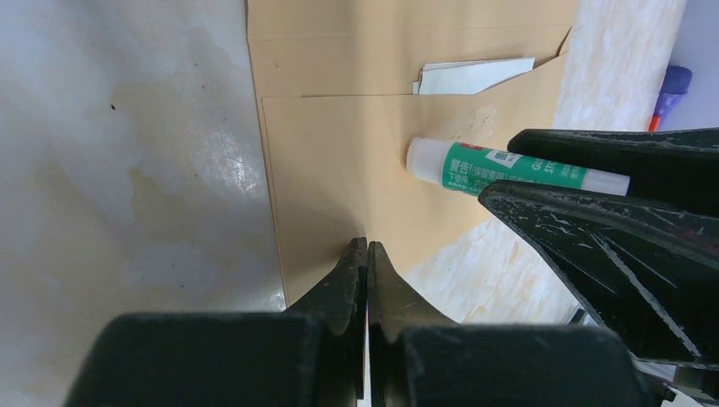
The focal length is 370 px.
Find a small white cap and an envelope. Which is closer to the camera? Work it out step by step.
Small white cap: at (427, 152), depth: about 14.8 cm
Envelope: at (333, 47), depth: about 11.6 cm
Comparison: 11.6 < 14.8
Closer to the camera: envelope
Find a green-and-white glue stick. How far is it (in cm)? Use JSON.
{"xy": [458, 165], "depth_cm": 13.9}
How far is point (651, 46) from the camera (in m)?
0.41
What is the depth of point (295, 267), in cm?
13.3
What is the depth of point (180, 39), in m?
0.09
